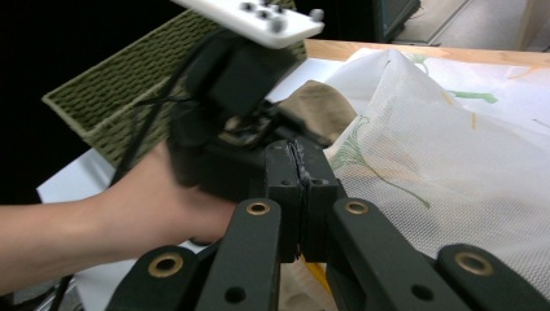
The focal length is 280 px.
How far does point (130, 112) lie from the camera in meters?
0.333

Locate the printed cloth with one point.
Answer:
(453, 161)

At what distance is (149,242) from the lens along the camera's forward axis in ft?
0.615

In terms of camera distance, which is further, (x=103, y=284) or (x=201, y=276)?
(x=103, y=284)

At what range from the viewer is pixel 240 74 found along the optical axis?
138 millimetres

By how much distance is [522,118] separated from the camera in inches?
11.33

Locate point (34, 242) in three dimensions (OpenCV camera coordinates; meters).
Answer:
(-0.167, 0.061, 0.195)

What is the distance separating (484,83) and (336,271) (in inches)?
14.67

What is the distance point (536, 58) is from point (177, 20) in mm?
600

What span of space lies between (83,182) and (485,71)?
0.618 metres

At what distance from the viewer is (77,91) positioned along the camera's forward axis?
1.609ft

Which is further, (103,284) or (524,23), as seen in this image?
(524,23)

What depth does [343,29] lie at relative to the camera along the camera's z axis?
4.730 ft

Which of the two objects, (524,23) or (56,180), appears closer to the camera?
(56,180)

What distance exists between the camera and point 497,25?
1.542 meters

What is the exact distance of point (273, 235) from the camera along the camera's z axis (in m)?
0.063

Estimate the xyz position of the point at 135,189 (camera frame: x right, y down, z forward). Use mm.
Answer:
(-93, 23, 189)

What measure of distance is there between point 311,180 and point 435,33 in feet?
6.599
